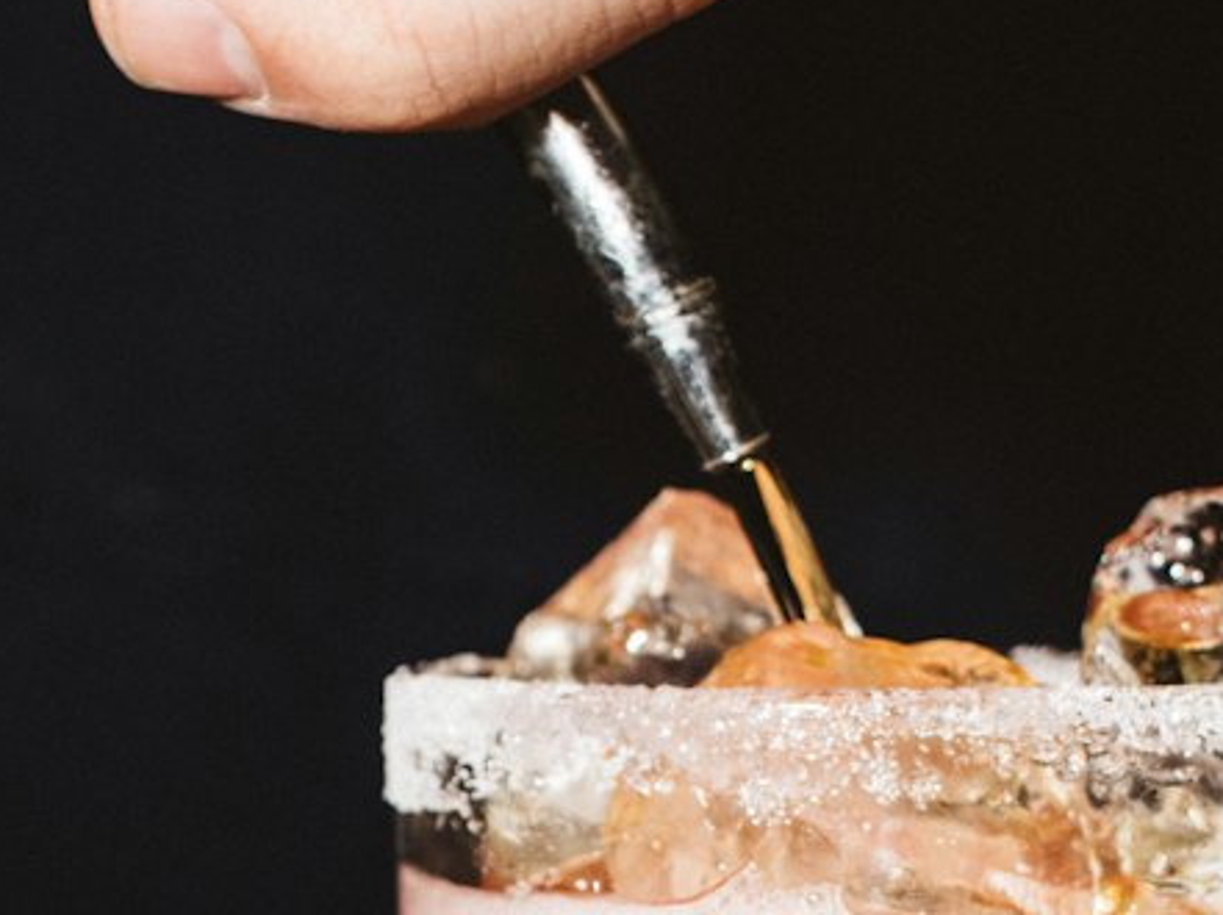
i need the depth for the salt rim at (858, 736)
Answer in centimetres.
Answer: 38.3 cm
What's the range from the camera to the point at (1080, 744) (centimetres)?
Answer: 38.7 cm
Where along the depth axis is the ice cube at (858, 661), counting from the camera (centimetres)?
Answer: 40.6 cm
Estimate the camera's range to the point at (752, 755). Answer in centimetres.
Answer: 38.6 cm
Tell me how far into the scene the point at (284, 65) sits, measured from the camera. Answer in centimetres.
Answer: 39.5 cm
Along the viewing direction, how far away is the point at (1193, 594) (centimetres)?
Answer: 42.9 cm
